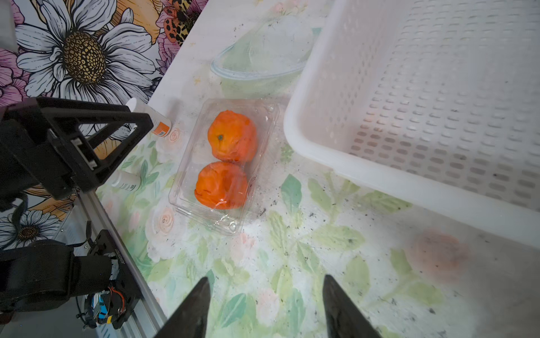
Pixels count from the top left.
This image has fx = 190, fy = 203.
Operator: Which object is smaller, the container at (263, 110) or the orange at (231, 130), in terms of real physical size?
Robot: The orange.
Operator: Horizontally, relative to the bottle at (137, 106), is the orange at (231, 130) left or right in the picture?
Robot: Right.
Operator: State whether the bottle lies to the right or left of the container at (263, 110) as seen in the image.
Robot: Left.
